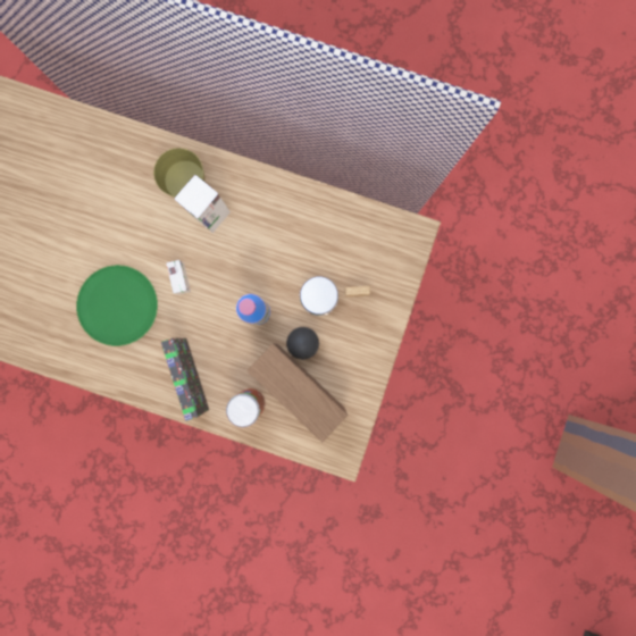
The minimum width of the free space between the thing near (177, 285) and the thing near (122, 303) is 4.4 cm.
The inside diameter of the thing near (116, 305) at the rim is 17.2 cm.
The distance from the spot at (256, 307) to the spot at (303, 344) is 14.0 cm.
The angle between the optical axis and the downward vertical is 3 deg.
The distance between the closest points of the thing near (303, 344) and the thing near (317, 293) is 3.1 cm.
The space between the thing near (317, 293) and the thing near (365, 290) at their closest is 1.5 cm.
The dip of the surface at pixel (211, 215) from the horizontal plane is 90 deg.
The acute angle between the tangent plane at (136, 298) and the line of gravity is 90 deg.
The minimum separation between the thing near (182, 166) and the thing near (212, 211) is 1.2 cm.
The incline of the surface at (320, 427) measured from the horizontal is 0 deg.
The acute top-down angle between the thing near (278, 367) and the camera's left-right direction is 43 deg.
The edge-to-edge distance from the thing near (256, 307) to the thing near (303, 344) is 5.9 cm.
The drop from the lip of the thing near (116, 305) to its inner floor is 1.1 cm.
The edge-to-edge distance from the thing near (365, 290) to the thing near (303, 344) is 10.2 cm.
